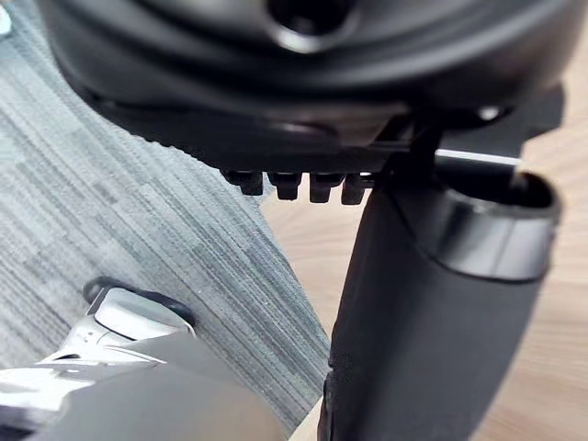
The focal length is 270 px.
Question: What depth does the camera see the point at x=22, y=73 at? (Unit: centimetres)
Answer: Estimated at 48.1 cm.

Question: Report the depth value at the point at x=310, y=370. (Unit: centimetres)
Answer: I'd estimate 63.5 cm.

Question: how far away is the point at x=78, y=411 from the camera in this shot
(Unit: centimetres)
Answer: I'd say 13.4 cm.

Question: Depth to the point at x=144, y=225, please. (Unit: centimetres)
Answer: Somewhere near 54.6 cm.

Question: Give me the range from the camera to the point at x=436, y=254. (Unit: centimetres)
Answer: 4.5 cm.

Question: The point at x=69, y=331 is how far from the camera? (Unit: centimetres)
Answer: The point at x=69, y=331 sits about 47.6 cm away.

